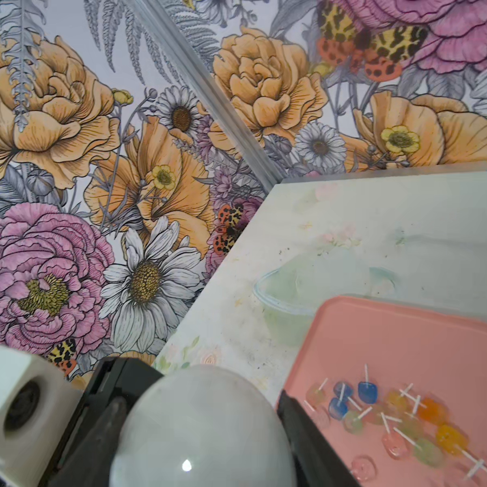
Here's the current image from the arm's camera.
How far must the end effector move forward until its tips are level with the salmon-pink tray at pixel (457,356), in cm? The salmon-pink tray at pixel (457,356) is 16.1 cm ahead.
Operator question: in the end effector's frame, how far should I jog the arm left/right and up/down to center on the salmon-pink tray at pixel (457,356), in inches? The sideways and vertical offset from the gripper's axis to the salmon-pink tray at pixel (457,356) is 10.9 in to the right and 5.5 in down.
